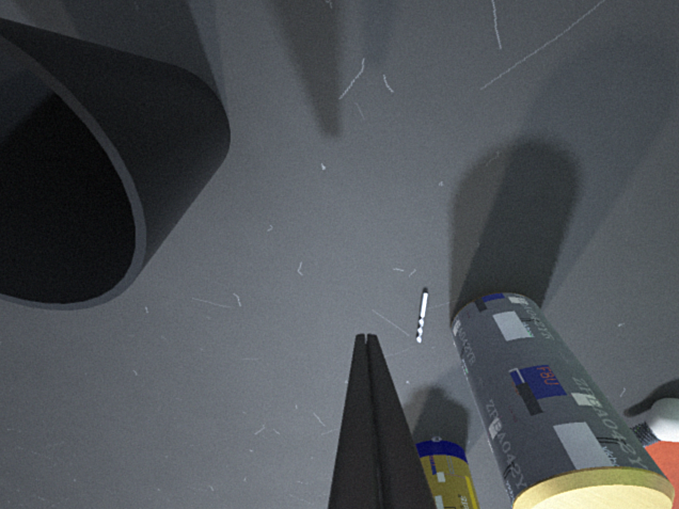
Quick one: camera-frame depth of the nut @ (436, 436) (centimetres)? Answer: The camera is 32.1 centimetres from the nut @ (436, 436).
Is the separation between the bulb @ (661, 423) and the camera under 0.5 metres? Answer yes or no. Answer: yes
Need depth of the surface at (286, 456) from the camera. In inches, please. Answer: I'd say 14.4 inches.
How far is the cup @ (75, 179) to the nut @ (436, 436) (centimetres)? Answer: Roughly 36.3 centimetres.
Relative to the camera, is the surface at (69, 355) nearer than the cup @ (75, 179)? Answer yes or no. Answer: no
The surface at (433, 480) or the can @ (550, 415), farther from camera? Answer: The surface at (433, 480), I'd say.
